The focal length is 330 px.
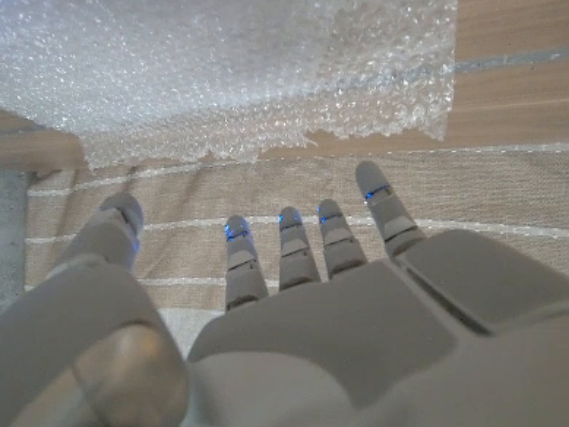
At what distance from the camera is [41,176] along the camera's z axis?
2.521ft

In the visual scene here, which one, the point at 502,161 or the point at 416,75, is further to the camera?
the point at 502,161

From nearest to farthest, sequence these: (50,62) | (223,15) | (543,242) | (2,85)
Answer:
(223,15) < (50,62) < (2,85) < (543,242)

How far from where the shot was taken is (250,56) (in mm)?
228

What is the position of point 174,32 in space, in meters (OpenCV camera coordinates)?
(-0.070, -0.105, 0.199)

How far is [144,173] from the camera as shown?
0.686 metres

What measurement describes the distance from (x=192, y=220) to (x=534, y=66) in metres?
0.556

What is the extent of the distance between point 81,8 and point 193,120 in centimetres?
19.3

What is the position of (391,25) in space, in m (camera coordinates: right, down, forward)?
(0.063, -0.103, 0.197)

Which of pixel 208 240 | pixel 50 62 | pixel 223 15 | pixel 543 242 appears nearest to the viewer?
pixel 223 15

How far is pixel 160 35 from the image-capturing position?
200 mm

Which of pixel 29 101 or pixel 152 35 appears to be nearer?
pixel 152 35

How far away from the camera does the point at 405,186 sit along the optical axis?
1.739 ft

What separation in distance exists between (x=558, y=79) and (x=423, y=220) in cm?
26.8

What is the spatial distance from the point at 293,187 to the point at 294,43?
37.9cm

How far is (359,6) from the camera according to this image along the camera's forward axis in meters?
0.179

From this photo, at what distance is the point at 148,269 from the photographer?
26.87 inches

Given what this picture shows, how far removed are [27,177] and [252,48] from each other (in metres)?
0.871

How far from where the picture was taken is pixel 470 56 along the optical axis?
0.239 metres

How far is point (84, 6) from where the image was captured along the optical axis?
0.172 meters

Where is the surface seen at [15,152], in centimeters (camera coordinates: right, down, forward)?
(-50.6, -10.5, 57.0)

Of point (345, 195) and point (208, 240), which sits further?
point (208, 240)

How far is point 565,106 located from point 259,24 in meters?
0.315
